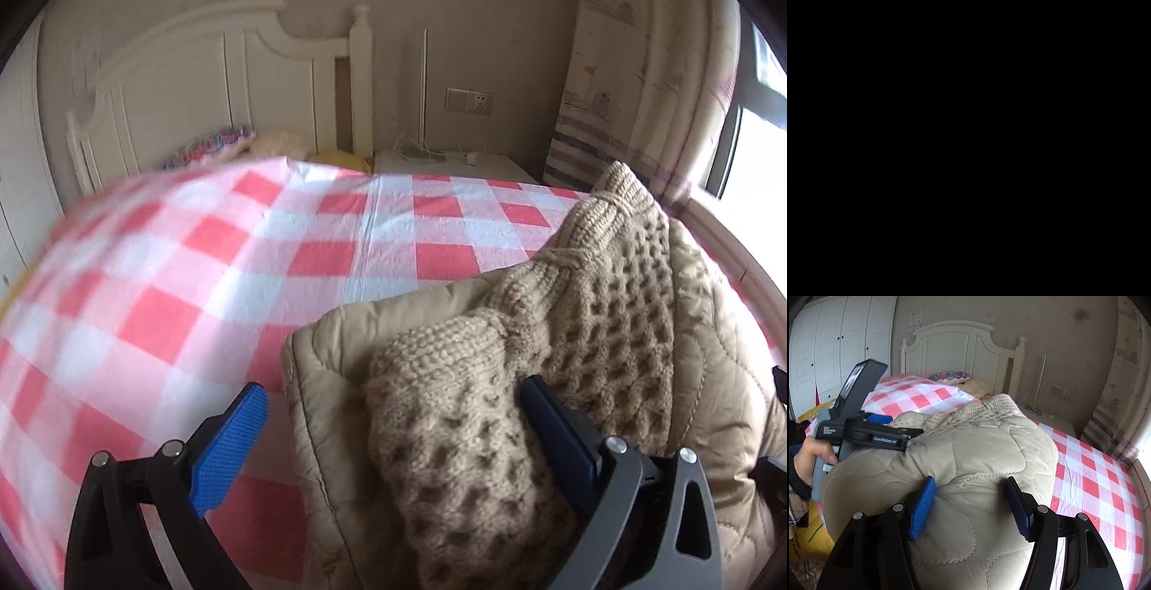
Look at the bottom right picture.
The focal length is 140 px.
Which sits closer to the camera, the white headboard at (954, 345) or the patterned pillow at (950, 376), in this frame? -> The patterned pillow.
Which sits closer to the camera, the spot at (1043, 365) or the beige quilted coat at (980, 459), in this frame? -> The beige quilted coat at (980, 459).
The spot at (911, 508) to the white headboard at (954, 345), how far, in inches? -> 58in.
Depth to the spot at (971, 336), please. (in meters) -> 1.04m.
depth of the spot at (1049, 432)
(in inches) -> 17in.
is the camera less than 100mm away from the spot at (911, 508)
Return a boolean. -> True
